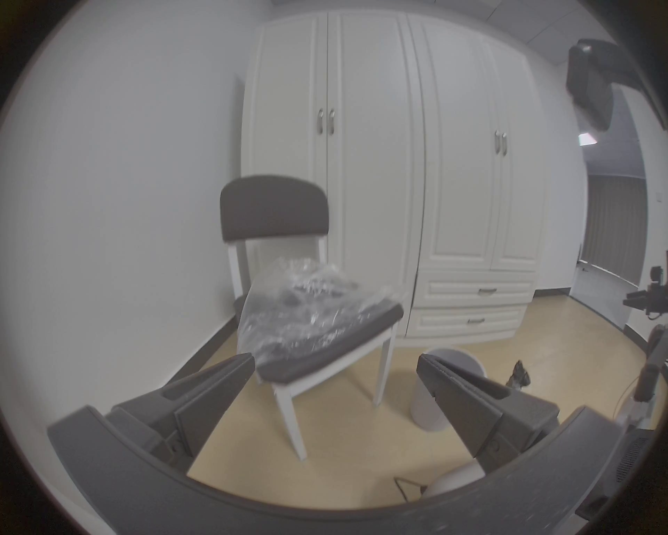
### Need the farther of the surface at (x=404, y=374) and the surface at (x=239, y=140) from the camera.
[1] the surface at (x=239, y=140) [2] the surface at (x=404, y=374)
[1]

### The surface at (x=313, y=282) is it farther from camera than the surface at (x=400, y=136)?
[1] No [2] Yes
[1]

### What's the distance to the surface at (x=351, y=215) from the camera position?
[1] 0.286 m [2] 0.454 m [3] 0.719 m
[3]

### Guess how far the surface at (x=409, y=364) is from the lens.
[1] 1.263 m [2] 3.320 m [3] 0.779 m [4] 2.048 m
[3]

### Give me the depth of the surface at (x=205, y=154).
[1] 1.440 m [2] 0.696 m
[2]

